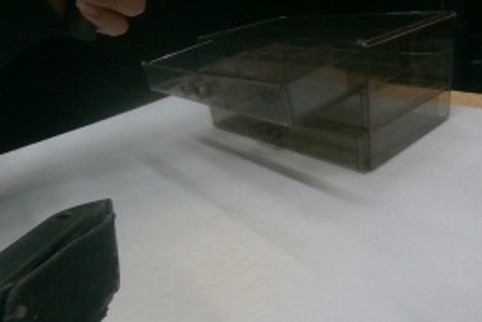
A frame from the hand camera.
- Tell me the distance from the camera to the box. In inches, please. Digits only.
= 12.4
- Find the true width of the box. In inches, please. Digits only.
= 9.8
